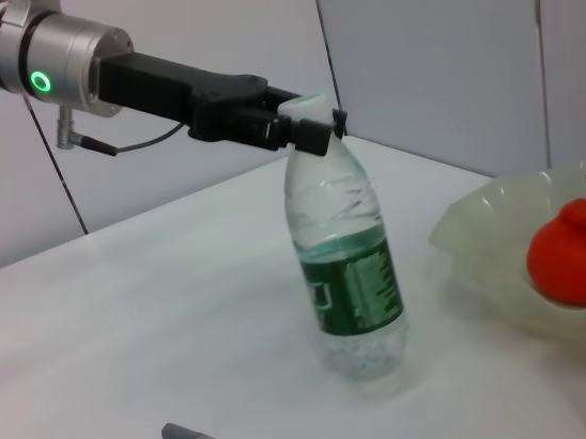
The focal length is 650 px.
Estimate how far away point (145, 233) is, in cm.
81.0
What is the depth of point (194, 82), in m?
0.394
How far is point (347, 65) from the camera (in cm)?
90.8
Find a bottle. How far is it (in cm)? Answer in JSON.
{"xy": [332, 202], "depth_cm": 41.8}
